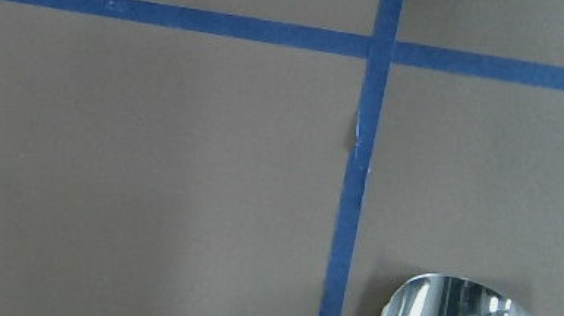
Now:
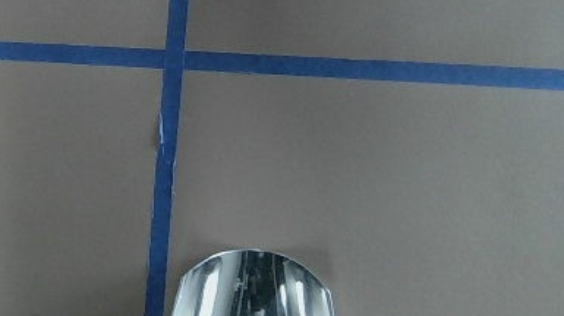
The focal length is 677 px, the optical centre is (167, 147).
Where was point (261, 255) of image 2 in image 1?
[466, 284]
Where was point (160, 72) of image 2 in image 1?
[363, 62]
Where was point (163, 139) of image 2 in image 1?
[358, 141]
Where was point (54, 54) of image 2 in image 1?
[239, 28]
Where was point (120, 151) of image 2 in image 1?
[307, 149]
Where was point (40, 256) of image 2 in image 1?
[201, 259]
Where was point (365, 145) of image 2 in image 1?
out of view
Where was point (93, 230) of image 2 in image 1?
[266, 235]
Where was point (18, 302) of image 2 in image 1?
[171, 307]
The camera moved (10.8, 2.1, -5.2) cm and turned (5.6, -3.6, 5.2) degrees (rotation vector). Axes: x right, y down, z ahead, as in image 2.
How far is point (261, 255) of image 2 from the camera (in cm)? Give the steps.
Same point in image 1: (466, 284)
Lens distortion: small
Without the rotation = (466, 284) rotated by (-5.6, 3.6, -5.2) degrees = (541, 328)
Parallax in x = 541 - 261 = 280 px
Pixels from centre = 541 - 167 = 374 px
Depth = (focal length * move right - pixels from centre * move ahead) / parallax = (677 * 10.8 - 374 * (-5.2)) / 280 = (7311.6 - (-1944.8)) / 280 = 9256.4 / 280 = 33.1 cm
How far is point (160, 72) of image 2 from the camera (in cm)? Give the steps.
Same point in image 1: (363, 62)
Lens distortion: small
Without the rotation = (363, 62) rotated by (-5.6, 3.6, -5.2) degrees = (402, 108)
Parallax in x = 402 - 160 = 242 px
Pixels from centre = 402 - 167 = 235 px
Depth = (focal length * move right - pixels from centre * move ahead) / parallax = (677 * 10.8 - 235 * (-5.2)) / 242 = (7311.6 - (-1222)) / 242 = 8533.6 / 242 = 35.3 cm
